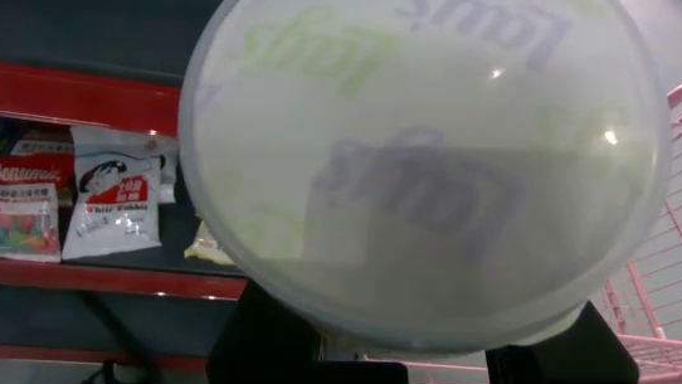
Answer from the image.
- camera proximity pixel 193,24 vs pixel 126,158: pixel 193,24
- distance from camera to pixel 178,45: 33.1 centimetres
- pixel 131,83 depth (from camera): 30.6 centimetres
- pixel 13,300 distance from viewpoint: 100.1 centimetres
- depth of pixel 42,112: 31.6 centimetres
